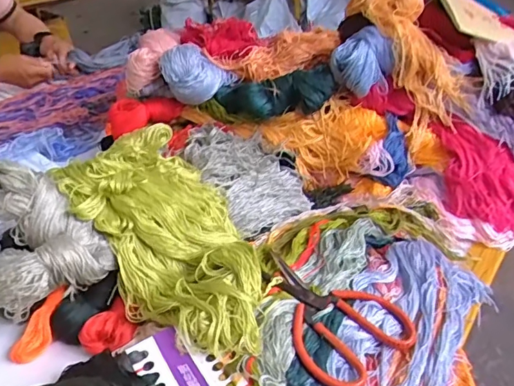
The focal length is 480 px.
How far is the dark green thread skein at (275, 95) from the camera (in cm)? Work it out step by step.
Opposite edges: (224, 109), (336, 83)
Physical size ≈ 19.2 cm
Size in the image = sqrt((336 - 224)^2 + (109 - 83)^2) = 115 px
Depth = focal length * physical size / size in the image = 480 * 19.2 / 115 = 80.1 cm
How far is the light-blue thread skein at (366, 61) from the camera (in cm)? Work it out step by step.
Opposite edges: (336, 81), (391, 40)
Physical size ≈ 11.1 cm
Size in the image = sqrt((391 - 336)^2 + (81 - 40)^2) = 69 px
Depth = focal length * physical size / size in the image = 480 * 11.1 / 69 = 77.2 cm
